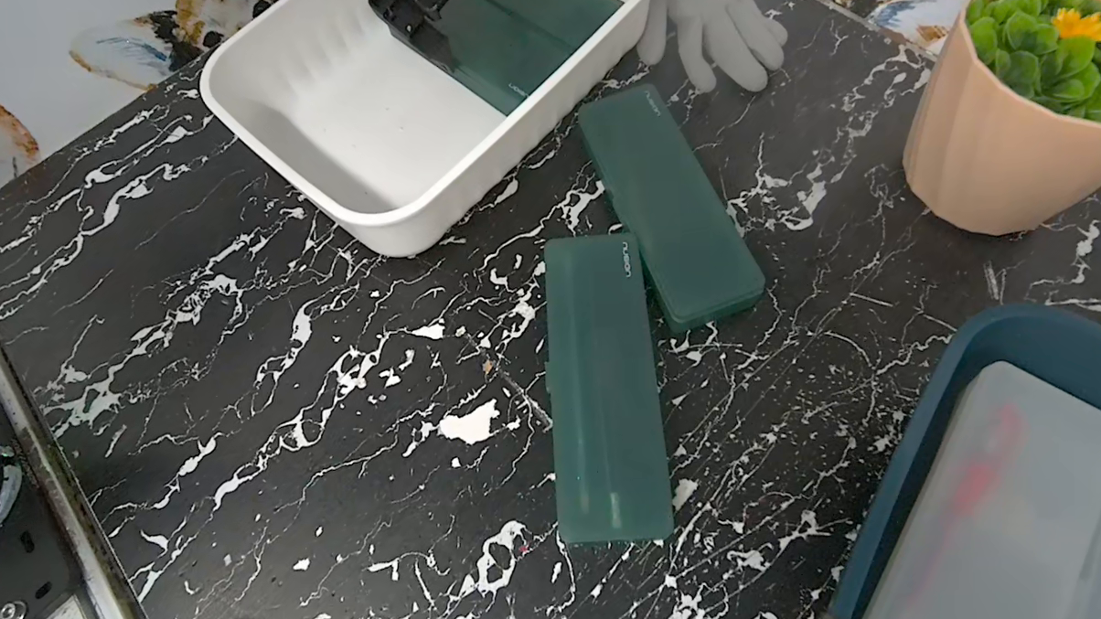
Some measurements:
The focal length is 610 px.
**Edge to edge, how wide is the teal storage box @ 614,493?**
About 0.069 meters

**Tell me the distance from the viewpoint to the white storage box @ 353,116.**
About 0.554 meters

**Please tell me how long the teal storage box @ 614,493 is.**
About 0.193 meters

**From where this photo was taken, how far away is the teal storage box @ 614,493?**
About 0.365 meters

